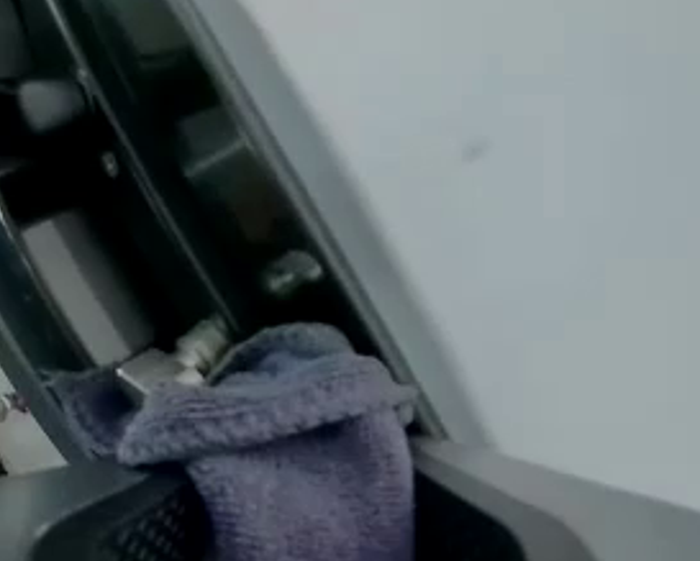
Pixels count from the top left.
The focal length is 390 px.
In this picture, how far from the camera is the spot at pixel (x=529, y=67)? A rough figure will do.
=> 6 cm
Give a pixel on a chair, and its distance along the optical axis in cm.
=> not found
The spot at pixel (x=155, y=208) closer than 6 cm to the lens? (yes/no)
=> no
